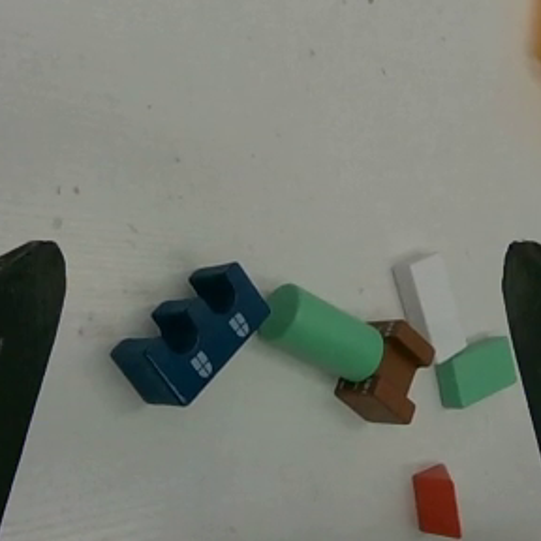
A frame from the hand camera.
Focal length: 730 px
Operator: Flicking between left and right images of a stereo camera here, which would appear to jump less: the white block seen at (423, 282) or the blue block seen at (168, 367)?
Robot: The white block
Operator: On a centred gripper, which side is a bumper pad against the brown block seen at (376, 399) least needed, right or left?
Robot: Left
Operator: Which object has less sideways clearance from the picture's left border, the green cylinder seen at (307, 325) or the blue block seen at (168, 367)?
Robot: The blue block
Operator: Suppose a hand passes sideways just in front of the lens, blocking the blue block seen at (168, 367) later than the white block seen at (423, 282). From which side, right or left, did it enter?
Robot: Right
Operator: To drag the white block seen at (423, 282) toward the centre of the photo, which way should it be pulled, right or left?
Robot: Left
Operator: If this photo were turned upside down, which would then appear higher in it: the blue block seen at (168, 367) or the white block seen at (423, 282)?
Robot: The blue block
